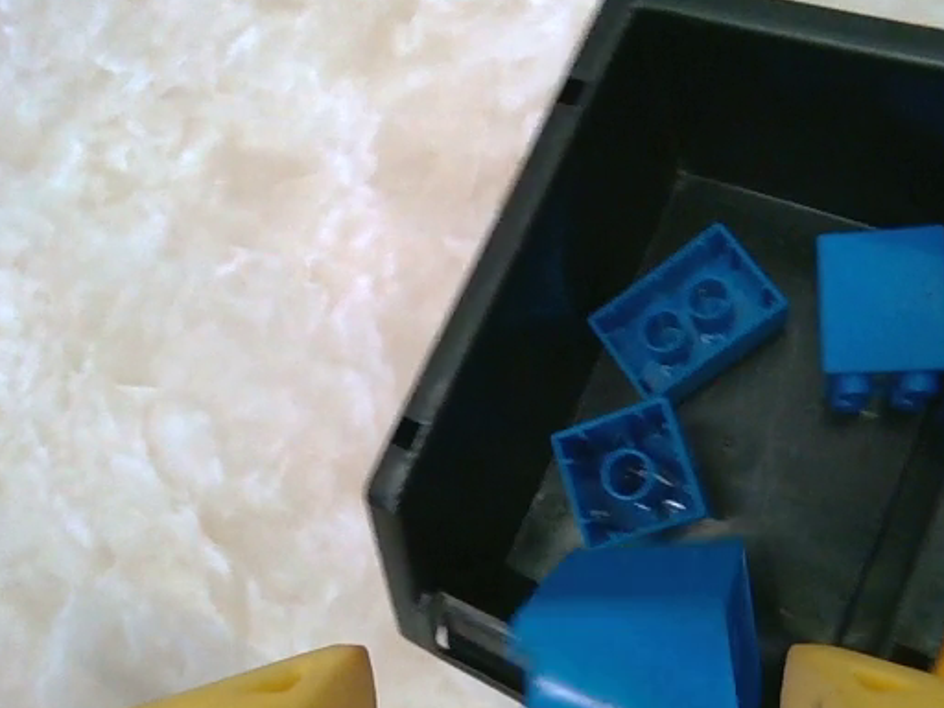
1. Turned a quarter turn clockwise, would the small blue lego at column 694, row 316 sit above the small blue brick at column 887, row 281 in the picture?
yes
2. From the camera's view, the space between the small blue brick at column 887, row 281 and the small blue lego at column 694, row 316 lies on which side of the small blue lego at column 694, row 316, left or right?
right
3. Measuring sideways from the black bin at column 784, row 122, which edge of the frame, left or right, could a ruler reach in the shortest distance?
right
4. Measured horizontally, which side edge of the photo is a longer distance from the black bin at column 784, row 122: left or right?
left
